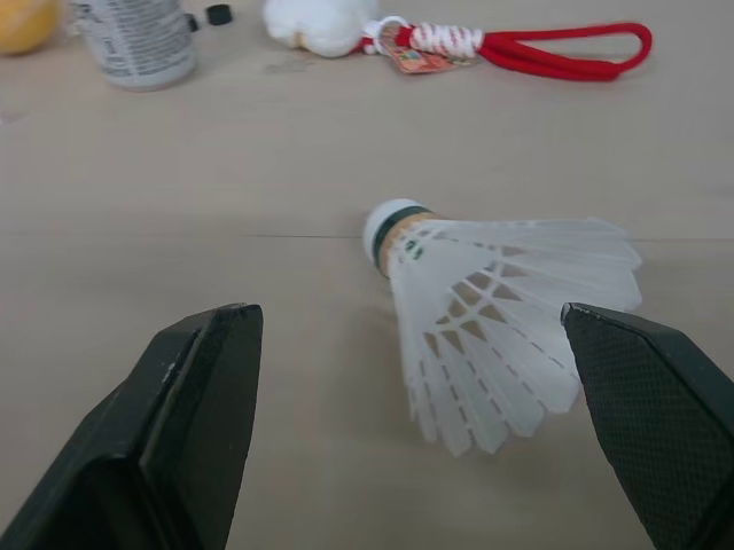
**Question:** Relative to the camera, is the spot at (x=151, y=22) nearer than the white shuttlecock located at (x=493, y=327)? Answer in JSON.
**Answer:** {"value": false}

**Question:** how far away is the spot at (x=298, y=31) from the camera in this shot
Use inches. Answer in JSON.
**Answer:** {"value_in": 10.6}

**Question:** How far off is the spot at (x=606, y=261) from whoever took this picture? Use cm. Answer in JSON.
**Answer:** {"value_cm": 13.8}

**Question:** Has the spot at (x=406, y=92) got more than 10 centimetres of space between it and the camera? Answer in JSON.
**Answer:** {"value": true}

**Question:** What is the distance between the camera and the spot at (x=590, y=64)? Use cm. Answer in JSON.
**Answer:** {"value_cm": 22.5}

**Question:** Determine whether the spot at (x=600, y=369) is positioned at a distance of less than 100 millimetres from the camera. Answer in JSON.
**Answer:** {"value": true}

